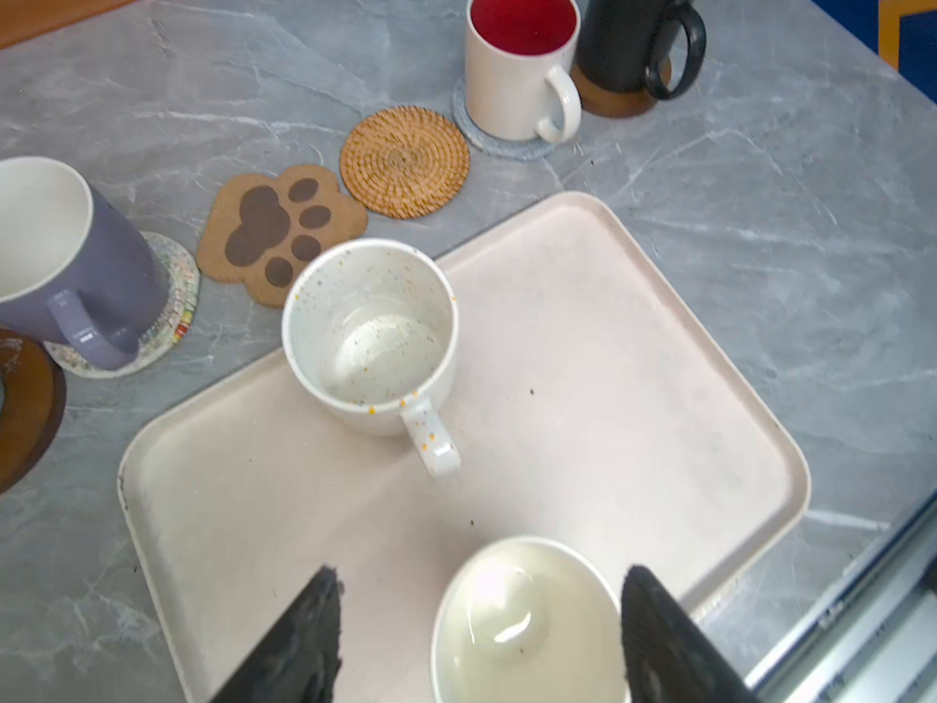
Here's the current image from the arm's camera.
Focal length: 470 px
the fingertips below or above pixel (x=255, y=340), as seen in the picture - below
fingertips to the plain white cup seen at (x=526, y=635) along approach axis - 4.2 inches
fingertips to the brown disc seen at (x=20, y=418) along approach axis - 7.3 inches
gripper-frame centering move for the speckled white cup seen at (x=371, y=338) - left: 3.0 inches, down: 2.6 inches
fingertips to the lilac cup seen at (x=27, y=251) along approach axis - 9.2 inches
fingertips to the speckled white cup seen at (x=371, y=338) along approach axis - 9.1 inches
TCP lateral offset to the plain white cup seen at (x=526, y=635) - right: 1.1 inches
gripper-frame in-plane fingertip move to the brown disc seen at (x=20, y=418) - left: 11.5 inches, down: 3.7 inches
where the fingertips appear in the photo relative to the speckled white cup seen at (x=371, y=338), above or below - below
